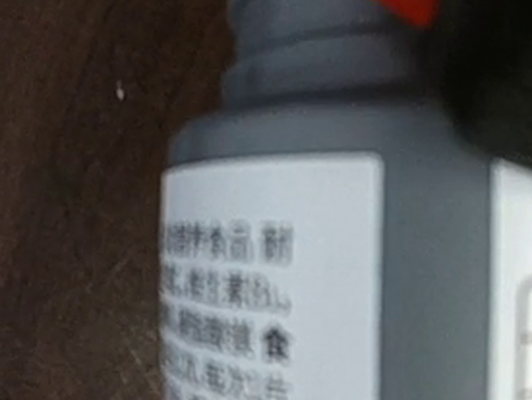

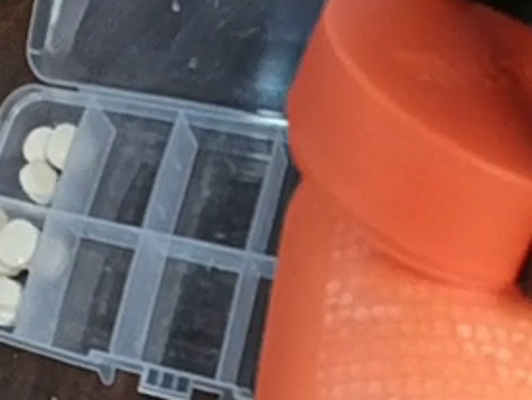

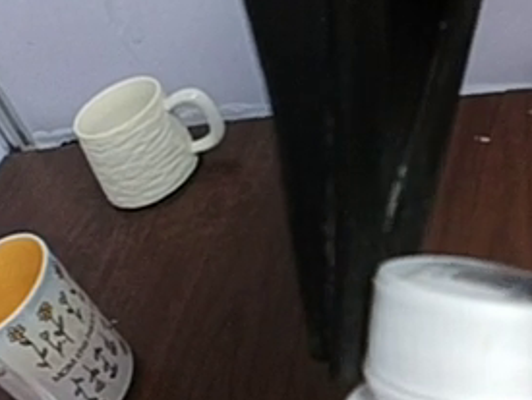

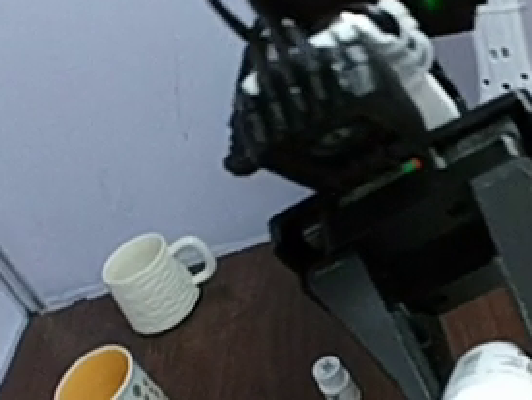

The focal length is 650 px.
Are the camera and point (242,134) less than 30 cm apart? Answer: Yes.
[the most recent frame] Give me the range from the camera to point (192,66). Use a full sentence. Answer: Judging by eye, point (192,66) is 79.7 cm from the camera.
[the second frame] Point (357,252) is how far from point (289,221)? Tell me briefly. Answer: As the crow flies, point (289,221) to point (357,252) is 2.1 cm.
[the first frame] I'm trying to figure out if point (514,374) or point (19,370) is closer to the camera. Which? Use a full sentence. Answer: Between point (514,374) and point (19,370), the one closer to the camera is point (514,374).
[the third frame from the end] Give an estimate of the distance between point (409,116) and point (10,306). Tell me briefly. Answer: Between point (409,116) and point (10,306), the distance is 13.2 cm.
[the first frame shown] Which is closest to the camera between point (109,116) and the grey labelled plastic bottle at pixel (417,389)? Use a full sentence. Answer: From the camera's viewpoint, the closer of point (109,116) and the grey labelled plastic bottle at pixel (417,389) is the grey labelled plastic bottle at pixel (417,389).
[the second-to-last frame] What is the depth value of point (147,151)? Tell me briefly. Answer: Measured from the camera, point (147,151) is 57.6 cm away.
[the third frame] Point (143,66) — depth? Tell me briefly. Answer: Looking through the camera, point (143,66) is about 73.1 cm away.
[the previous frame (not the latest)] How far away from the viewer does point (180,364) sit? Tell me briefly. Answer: Point (180,364) lies at roughly 45.3 cm from the camera.
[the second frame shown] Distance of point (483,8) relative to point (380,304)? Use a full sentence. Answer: The real-world distance between point (380,304) and point (483,8) is approximately 5.3 cm.
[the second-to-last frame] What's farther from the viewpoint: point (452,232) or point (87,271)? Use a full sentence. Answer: Measured from the camera, the farther of point (452,232) and point (87,271) is point (87,271).
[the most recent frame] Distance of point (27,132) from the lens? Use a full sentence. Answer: The estimated depth of point (27,132) from the camera is 86.9 cm.
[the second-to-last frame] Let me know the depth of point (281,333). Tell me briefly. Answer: Looking through the camera, point (281,333) is about 44.1 cm away.
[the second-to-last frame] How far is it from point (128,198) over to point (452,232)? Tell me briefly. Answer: The distance separating point (128,198) and point (452,232) is roughly 30.2 cm.
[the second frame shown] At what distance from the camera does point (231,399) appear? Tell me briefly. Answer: The camera is separated from point (231,399) by 15.0 cm.
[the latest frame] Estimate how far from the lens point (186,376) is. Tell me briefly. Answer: The camera is separated from point (186,376) by 70.5 cm.
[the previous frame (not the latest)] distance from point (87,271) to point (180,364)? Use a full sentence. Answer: Measured in 3D, the distance from point (87,271) to point (180,364) is 16.2 cm.
